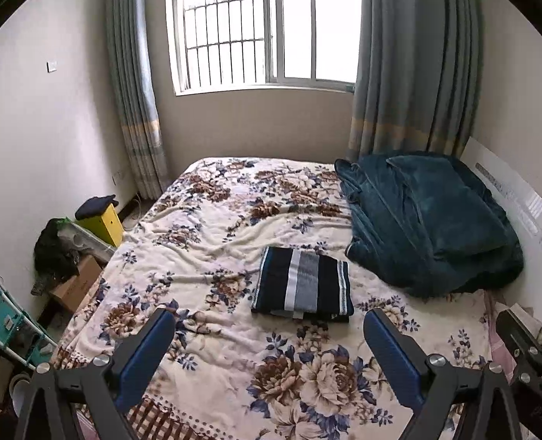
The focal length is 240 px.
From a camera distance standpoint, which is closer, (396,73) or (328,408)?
(328,408)

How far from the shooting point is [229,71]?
1619 mm

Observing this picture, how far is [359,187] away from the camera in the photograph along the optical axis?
43.80 inches

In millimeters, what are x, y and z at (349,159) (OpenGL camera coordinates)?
(544, 430, -1573)

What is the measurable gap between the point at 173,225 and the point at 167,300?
16.55 inches

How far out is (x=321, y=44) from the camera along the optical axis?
4.300ft

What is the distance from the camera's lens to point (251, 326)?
25.77 inches

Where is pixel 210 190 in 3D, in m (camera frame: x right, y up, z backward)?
(-0.335, 0.166, -1.280)

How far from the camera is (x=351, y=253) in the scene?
872 millimetres

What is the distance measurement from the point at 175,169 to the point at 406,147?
74.33 inches

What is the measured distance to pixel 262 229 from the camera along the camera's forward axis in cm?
100.3

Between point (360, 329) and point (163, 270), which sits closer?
point (360, 329)

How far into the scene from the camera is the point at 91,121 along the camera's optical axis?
4.436 feet

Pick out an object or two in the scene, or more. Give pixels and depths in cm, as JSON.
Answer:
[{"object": "yellow box", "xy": [105, 221], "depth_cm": 137.8}, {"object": "folded striped garment", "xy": [303, 284], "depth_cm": 70.0}, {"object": "heaped teal blanket", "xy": [429, 221], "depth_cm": 77.2}, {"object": "floral bed cover", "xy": [227, 218], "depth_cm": 107.1}]

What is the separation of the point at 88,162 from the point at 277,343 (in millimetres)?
1847

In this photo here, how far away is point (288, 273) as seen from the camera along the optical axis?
725 millimetres

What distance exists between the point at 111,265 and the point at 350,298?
969mm

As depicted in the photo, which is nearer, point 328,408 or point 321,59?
point 328,408
